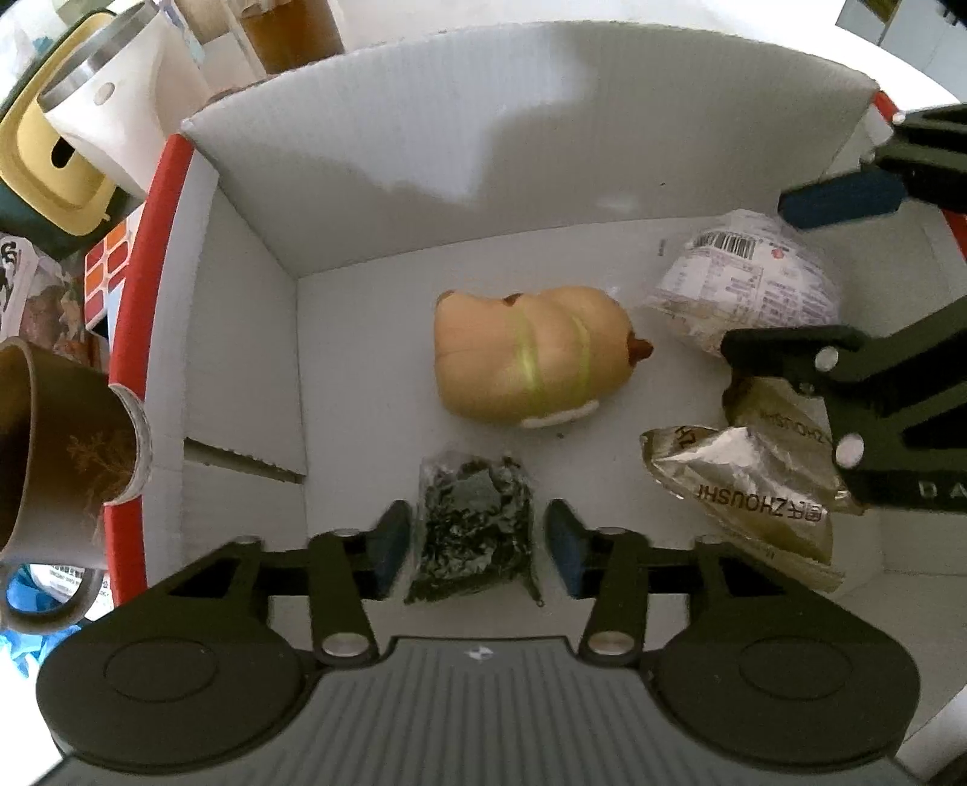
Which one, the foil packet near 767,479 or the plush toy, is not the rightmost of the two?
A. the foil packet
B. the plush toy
B.
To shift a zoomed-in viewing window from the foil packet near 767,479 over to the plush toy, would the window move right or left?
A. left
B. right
A.
